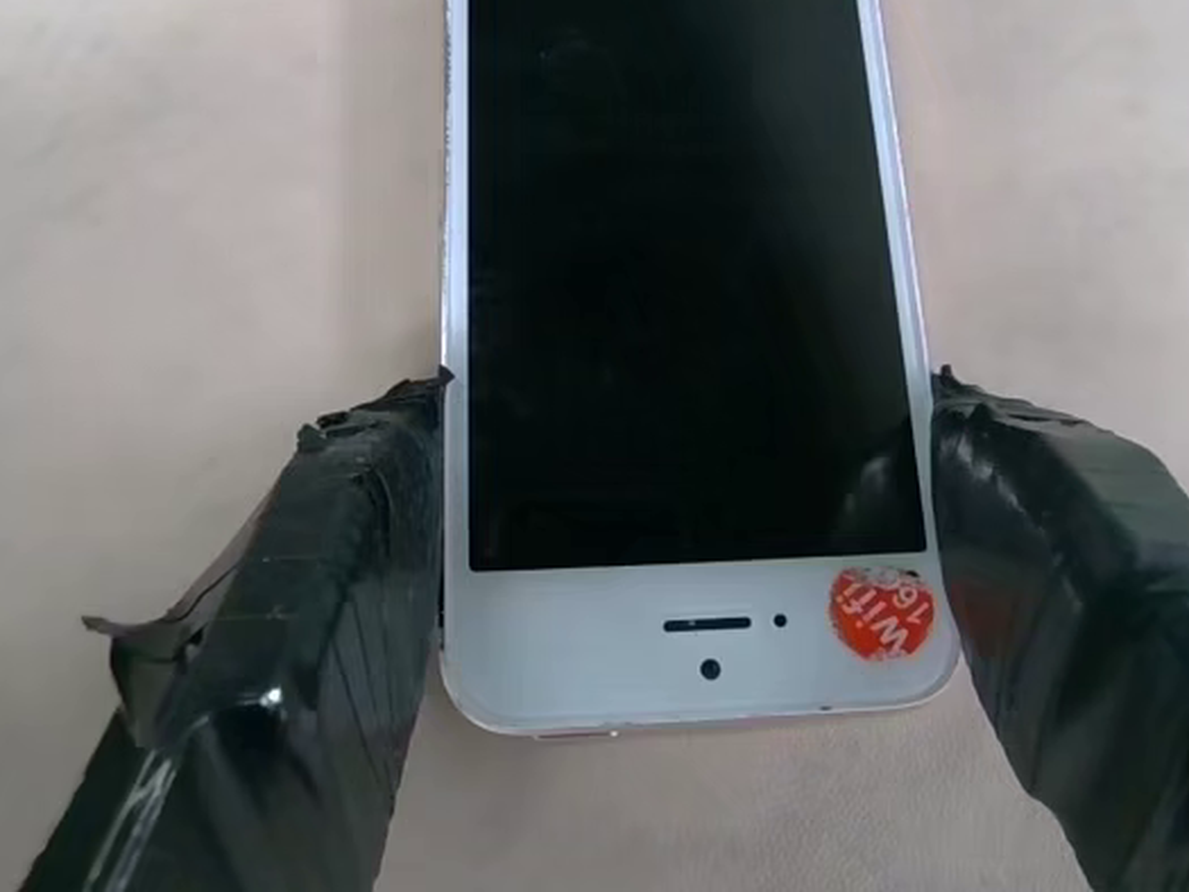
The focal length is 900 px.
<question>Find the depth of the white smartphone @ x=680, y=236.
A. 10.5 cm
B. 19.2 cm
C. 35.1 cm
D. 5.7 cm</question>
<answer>A. 10.5 cm</answer>
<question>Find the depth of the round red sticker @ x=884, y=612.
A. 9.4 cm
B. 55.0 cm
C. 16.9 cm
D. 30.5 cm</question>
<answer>A. 9.4 cm</answer>
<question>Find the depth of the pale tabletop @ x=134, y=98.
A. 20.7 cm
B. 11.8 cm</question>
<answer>B. 11.8 cm</answer>
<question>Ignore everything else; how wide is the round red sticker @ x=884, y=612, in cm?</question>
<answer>1.1 cm</answer>
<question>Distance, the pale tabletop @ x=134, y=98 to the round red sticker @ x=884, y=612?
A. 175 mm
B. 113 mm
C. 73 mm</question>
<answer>B. 113 mm</answer>
